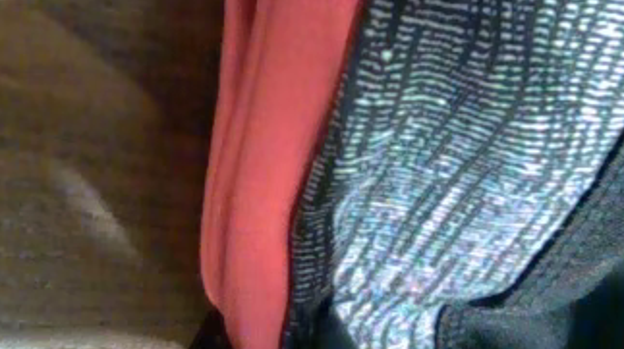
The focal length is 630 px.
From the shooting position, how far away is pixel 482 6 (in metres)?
0.069

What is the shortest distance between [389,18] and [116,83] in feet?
0.103

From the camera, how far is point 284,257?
0.253 ft

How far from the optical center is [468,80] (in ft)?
0.246

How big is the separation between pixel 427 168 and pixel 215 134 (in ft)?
0.092

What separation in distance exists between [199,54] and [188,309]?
4.1 cm

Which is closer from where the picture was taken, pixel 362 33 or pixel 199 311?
pixel 362 33

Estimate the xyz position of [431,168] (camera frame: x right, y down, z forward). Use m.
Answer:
(0.015, -0.001, 0.083)

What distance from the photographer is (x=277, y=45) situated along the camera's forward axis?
0.217 feet

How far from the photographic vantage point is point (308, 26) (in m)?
0.064

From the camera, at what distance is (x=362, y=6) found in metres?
0.065

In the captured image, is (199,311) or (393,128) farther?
(199,311)

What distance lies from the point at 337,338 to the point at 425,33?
0.039 metres

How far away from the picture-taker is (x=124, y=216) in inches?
3.15

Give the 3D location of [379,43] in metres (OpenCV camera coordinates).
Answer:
(0.007, -0.014, 0.068)

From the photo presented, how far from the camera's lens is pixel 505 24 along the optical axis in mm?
71

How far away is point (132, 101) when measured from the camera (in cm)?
7.2

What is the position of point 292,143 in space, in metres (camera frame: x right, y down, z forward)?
(-0.002, -0.004, 0.071)

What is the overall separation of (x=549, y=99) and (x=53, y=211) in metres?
0.061

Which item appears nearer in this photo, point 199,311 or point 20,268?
point 20,268

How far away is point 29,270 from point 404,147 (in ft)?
0.159
